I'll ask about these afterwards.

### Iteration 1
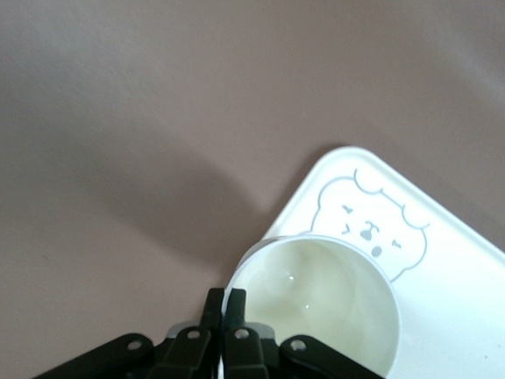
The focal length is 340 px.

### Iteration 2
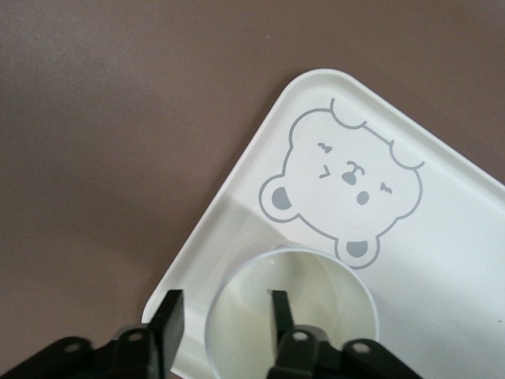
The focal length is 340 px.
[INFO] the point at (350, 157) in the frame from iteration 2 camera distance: 0.229 m
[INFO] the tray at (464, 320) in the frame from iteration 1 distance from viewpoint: 0.285 m
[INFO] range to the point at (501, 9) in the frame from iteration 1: 0.271 m
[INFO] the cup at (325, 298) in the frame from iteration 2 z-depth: 0.209 m
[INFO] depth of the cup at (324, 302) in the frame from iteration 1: 0.199 m
